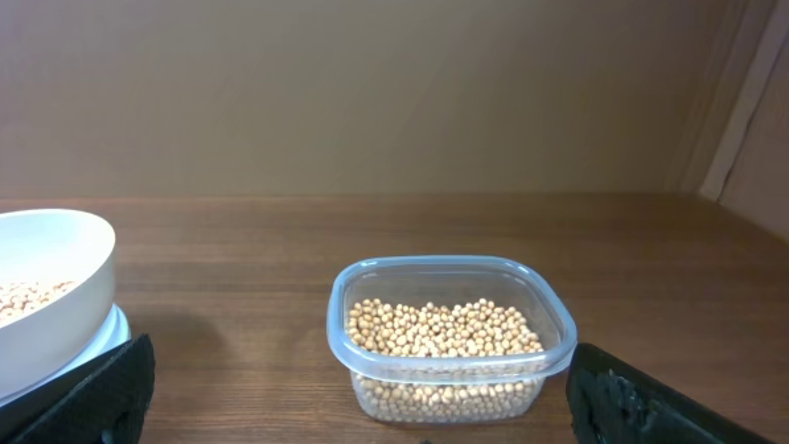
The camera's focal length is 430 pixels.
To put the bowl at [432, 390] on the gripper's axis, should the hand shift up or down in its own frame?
In the gripper frame, the vertical direction toward the bowl at [432, 390] is down.
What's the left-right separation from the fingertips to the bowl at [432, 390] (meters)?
For the fingers to line up with the bowl at [432, 390], the hand should shift 0.043 meters to the right.
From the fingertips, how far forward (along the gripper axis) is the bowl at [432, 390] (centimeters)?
For the fingertips to be even with the bowl at [432, 390], the arm must advance 12.1 centimeters.
